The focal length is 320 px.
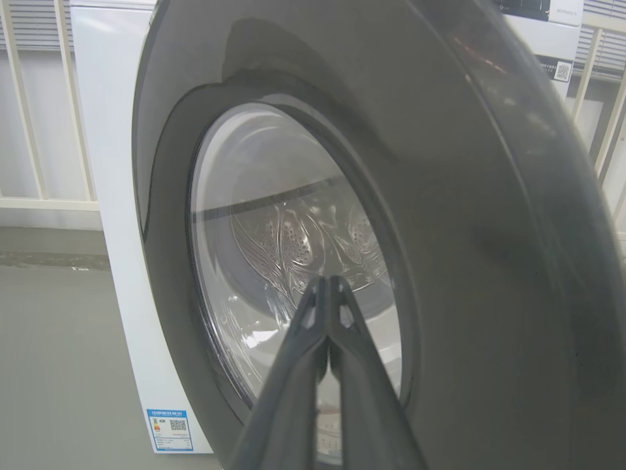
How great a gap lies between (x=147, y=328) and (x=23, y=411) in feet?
1.550

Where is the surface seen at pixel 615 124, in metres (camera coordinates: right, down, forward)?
(1.057, -0.388, 1.006)

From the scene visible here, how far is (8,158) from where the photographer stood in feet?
3.555

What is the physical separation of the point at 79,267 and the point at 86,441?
79.1cm

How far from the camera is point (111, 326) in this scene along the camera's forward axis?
0.945 meters

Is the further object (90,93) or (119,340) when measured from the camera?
(119,340)

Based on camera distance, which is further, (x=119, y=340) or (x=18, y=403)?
(x=119, y=340)

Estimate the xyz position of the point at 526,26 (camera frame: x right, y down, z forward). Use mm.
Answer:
(241, -236, 331)

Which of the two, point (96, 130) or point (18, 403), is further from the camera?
point (18, 403)

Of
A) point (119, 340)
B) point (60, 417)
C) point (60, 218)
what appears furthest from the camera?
point (60, 218)

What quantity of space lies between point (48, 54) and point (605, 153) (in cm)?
186.7

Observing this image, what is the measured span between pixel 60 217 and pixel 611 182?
207.2 cm

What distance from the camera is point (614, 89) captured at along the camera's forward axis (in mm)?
961

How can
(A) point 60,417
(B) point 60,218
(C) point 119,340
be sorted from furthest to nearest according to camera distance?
(B) point 60,218 > (C) point 119,340 > (A) point 60,417

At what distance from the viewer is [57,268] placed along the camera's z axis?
122.0cm

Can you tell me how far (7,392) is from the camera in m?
0.718

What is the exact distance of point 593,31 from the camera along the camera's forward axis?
87.6 centimetres

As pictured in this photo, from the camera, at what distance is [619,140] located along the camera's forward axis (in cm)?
103.1

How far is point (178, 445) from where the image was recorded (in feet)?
1.885

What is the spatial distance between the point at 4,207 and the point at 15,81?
44.8 centimetres

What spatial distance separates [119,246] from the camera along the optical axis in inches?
16.82

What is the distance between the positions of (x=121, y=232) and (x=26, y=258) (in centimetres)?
109.3

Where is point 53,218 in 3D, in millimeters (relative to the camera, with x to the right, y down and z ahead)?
(-969, -63, 1240)
